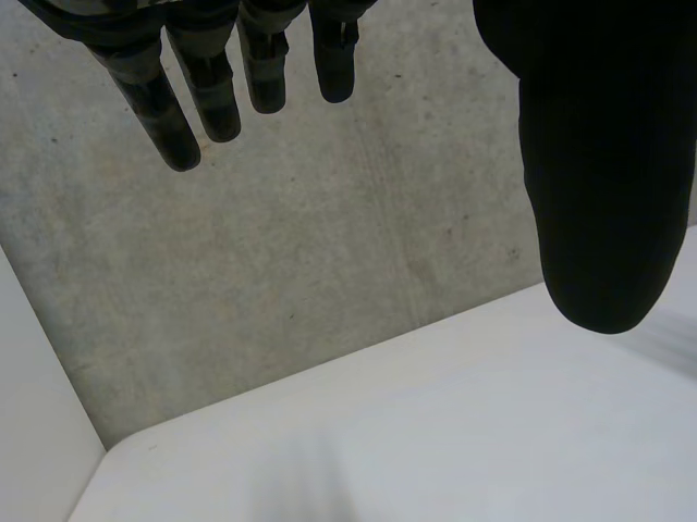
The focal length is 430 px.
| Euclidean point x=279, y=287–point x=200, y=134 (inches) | 11 |
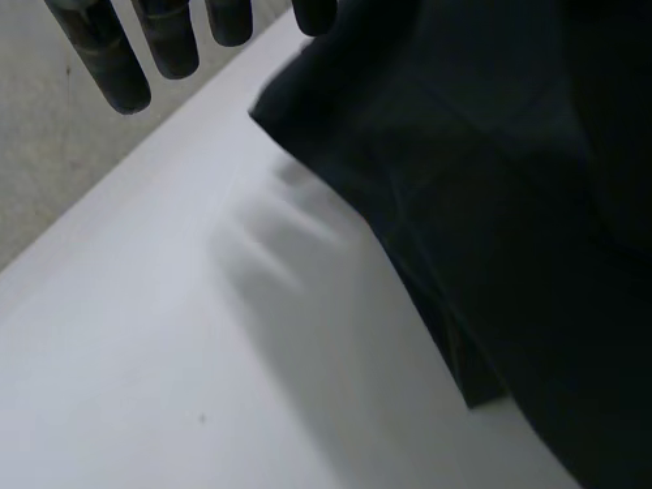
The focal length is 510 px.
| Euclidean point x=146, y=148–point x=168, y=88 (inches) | 3 |
